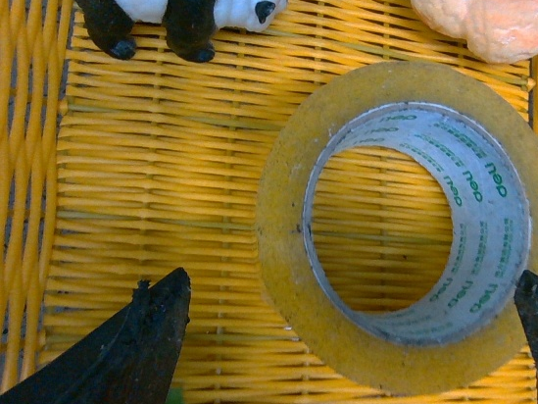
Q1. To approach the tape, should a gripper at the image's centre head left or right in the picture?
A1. right

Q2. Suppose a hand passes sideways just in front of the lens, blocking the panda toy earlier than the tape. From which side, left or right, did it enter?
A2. left

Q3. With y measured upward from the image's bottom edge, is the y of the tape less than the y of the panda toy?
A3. yes

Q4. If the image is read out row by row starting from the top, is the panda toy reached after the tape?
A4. no

